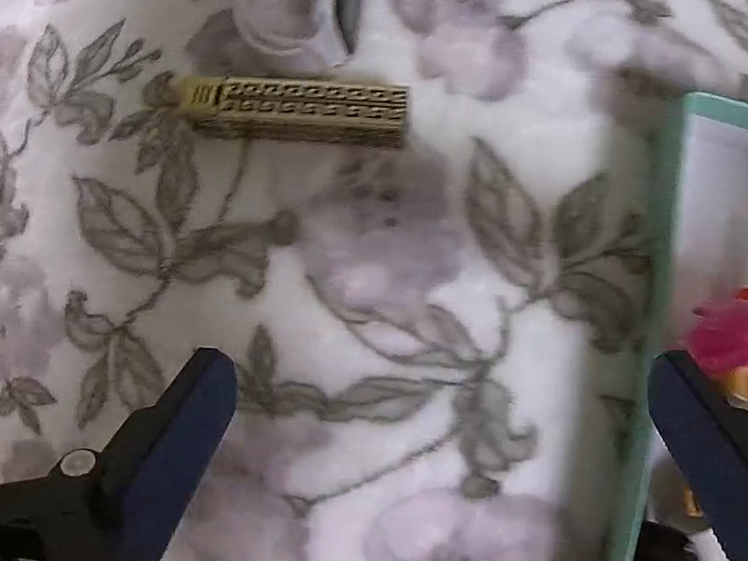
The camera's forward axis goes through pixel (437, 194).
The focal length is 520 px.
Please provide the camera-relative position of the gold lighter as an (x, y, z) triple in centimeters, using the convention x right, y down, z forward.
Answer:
-7.1, -3.5, 16.6
